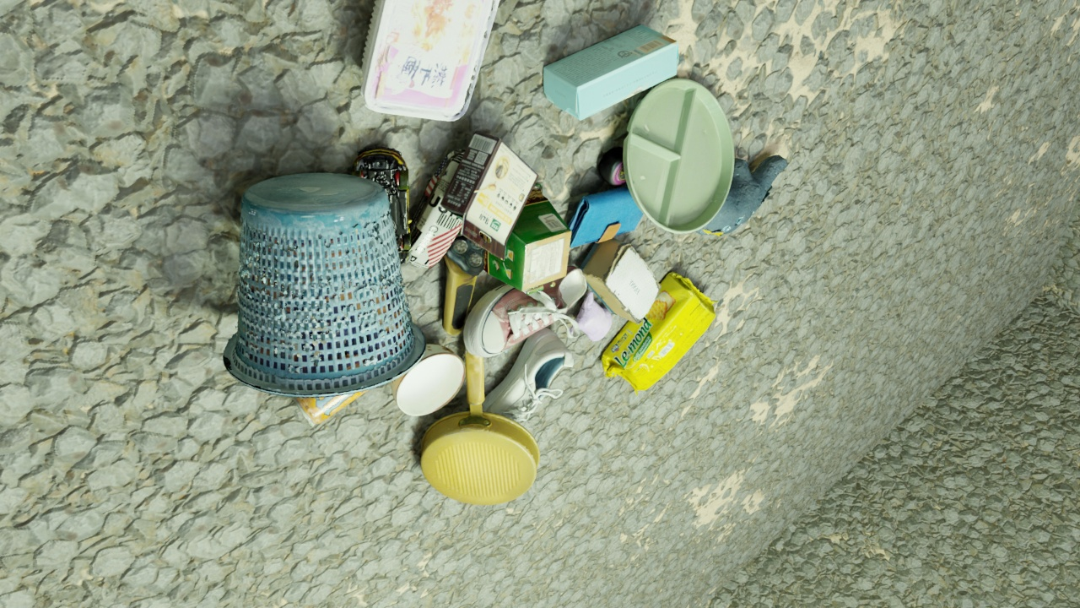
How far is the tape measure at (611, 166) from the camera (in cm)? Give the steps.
Edge pixels: (614, 146), (614, 187)
Real size ≈ 6.1 cm
Apparent size = 187 - 146 = 41 px
Focal length ≈ 770 px
Depth = focal length * real size / apparent size = 770 * 6.1 / 41 = 114.6 cm
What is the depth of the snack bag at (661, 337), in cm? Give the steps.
Edge pixels: (688, 278), (607, 376)
Real size ≈ 24.2 cm
Apparent size = sqrt((688 - 607)^2 + (376 - 278)^2) = 127 px
Depth = focal length * real size / apparent size = 770 * 24.2 / 127 = 146.7 cm
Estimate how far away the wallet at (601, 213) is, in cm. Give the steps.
Edge pixels: (569, 228), (640, 210)
Real size ≈ 11.3 cm
Apparent size = sqrt((640 - 569)^2 + (228 - 210)^2) = 73 px
Depth = focal length * real size / apparent size = 770 * 11.3 / 73 = 119.2 cm
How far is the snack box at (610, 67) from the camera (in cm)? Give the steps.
Edge pixels: (548, 99), (677, 43)
Real size ≈ 18.6 cm
Apparent size = sqrt((677 - 548)^2 + (99 - 43)^2) = 141 px
Depth = focal length * real size / apparent size = 770 * 18.6 / 141 = 101.6 cm
